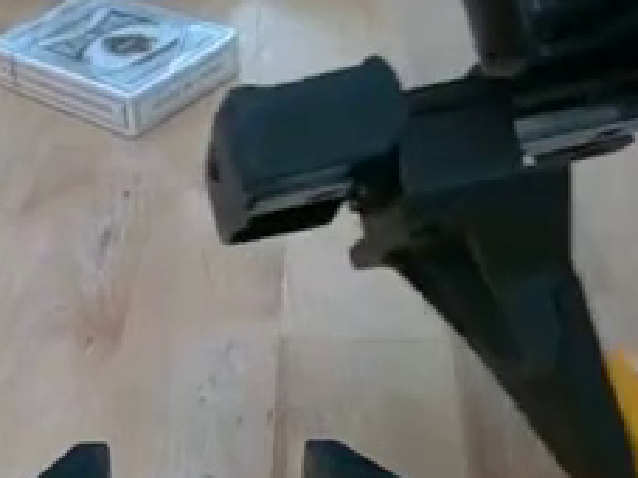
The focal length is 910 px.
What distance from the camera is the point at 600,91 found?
196mm

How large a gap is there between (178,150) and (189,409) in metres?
0.13

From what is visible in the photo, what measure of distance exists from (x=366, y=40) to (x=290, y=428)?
22.8 centimetres

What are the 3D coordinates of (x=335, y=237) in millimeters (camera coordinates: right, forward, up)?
(4, 307, 0)

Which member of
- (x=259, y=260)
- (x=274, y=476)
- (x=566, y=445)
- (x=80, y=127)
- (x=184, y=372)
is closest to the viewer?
(x=566, y=445)

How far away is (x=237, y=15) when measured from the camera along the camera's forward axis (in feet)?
1.47

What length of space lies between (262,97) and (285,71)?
0.771 ft

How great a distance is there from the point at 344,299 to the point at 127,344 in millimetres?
67

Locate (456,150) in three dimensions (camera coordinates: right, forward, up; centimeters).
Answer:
(2.3, 17.5, 1.6)

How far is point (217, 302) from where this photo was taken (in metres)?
0.28

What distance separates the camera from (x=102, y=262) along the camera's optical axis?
0.29 metres

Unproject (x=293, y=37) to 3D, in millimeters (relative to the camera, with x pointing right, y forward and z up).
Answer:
(-14, 426, 90)

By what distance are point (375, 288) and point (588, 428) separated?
0.11 meters

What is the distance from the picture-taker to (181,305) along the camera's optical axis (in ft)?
0.91

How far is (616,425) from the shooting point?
189mm

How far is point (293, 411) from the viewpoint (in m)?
0.24

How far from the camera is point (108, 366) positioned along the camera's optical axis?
256 mm

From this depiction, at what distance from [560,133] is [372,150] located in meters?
0.05

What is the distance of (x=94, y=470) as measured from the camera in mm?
92

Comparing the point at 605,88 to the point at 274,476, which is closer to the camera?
the point at 605,88

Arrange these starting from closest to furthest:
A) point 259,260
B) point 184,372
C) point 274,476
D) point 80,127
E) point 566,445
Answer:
1. point 566,445
2. point 274,476
3. point 184,372
4. point 259,260
5. point 80,127
